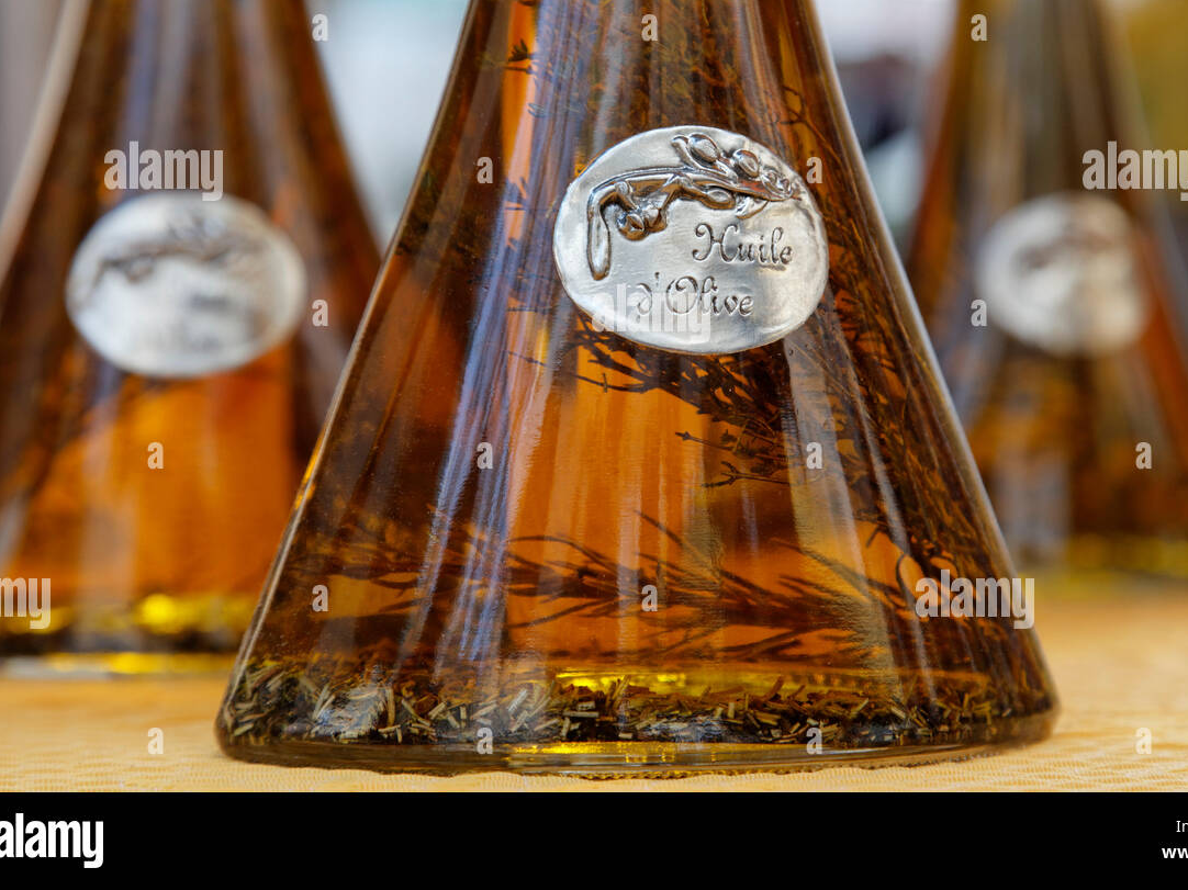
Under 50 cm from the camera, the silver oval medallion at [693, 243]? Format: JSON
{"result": true}

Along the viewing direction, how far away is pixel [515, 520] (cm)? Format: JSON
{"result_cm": 34.3}

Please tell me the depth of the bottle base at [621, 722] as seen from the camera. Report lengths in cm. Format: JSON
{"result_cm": 33.7}

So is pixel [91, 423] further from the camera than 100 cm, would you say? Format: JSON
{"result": false}

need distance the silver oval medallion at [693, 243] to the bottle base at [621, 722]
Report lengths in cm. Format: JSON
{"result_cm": 6.3}

